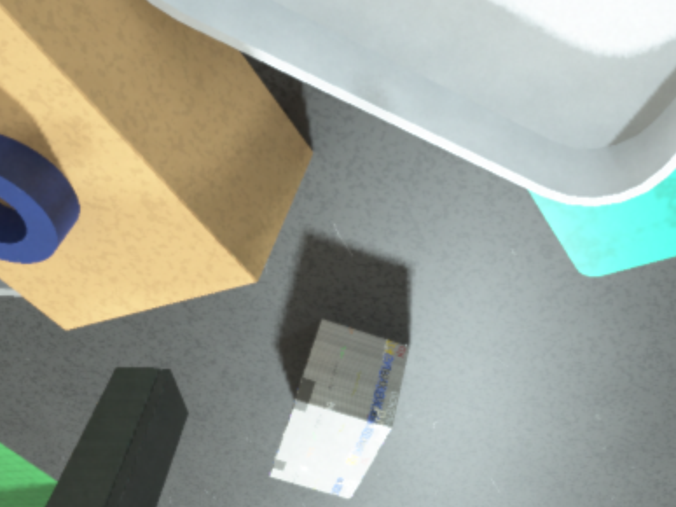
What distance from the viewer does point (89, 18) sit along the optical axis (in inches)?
11.23

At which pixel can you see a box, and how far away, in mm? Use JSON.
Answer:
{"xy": [82, 100], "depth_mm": 276}

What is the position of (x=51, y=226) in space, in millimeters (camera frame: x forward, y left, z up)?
(304, 113, 11)

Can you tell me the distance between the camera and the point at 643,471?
0.55m

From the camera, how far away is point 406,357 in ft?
1.63

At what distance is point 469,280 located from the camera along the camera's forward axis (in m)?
0.44

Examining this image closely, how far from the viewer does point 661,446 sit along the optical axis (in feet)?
1.71

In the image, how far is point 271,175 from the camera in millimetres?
358

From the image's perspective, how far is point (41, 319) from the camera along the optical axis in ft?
1.94

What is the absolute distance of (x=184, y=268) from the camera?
336 millimetres
